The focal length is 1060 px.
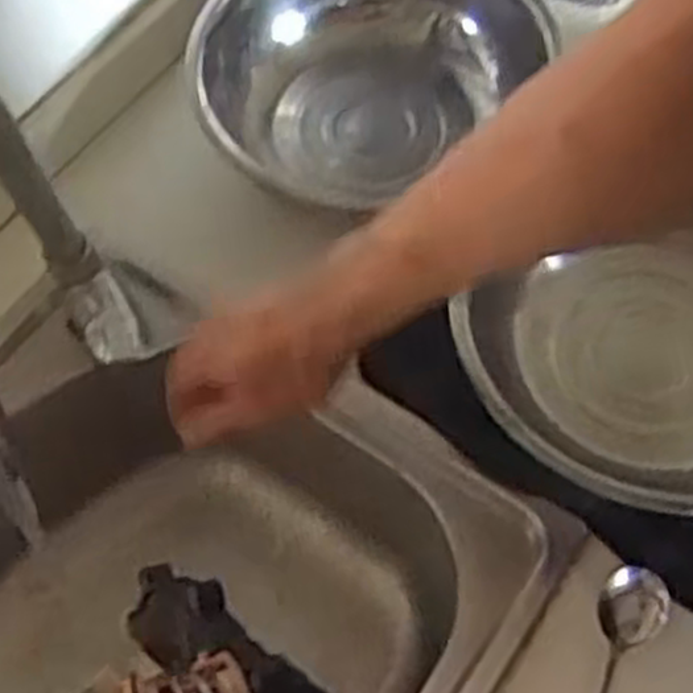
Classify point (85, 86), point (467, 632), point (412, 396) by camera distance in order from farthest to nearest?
1. point (412, 396)
2. point (85, 86)
3. point (467, 632)

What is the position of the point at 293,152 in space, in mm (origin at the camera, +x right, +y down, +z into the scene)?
(-40, -149, 810)

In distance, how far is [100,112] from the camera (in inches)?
31.95

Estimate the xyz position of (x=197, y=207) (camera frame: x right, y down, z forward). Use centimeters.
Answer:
(-12.1, -11.3, 85.9)

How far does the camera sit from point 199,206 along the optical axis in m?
0.859

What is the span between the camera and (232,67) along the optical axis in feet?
2.692

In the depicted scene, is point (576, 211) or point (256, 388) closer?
point (576, 211)

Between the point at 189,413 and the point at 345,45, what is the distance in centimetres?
37.3

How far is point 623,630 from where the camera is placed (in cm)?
61.0

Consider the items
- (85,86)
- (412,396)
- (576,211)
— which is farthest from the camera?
(412,396)

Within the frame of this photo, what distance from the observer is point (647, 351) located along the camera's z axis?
0.713m

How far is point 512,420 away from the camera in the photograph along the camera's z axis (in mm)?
609

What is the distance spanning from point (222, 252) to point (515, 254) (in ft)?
1.340

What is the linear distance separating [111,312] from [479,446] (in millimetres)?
484

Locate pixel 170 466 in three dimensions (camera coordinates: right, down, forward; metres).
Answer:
(-0.141, 0.096, 0.853)

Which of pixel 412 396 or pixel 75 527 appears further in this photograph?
pixel 412 396

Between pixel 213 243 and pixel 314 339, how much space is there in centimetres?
33.5

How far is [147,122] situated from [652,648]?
538mm

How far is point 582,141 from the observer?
0.452 m

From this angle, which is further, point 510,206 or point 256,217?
point 256,217

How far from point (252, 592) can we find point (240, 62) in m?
0.420

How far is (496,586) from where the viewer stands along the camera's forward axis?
0.660 metres

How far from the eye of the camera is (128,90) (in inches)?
32.54
